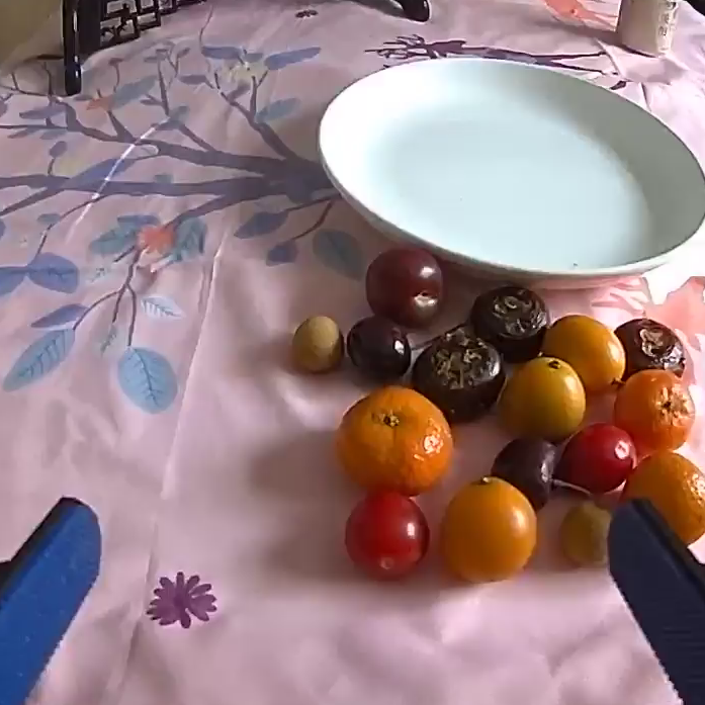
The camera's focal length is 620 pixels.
**If we want the red tomato at x=387, y=532 and the large orange mandarin at x=651, y=405 less likely to touch, which way should the red tomato at x=387, y=532 be nudged sideways in the picture, left or right?**
Left

**If the orange fruit at x=392, y=441 is handed over to where the large orange mandarin at x=651, y=405 sits, which way does it travel in the image, right or left?**
Right

